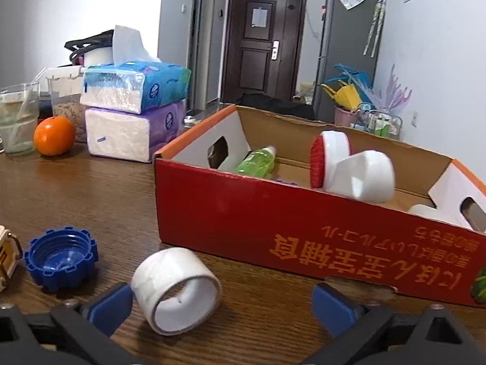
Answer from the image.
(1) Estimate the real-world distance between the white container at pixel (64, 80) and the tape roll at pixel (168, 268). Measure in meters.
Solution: 0.395 meters
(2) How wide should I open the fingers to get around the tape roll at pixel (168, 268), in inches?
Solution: 1.6 inches
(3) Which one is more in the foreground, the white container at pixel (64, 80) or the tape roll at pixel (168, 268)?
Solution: the tape roll
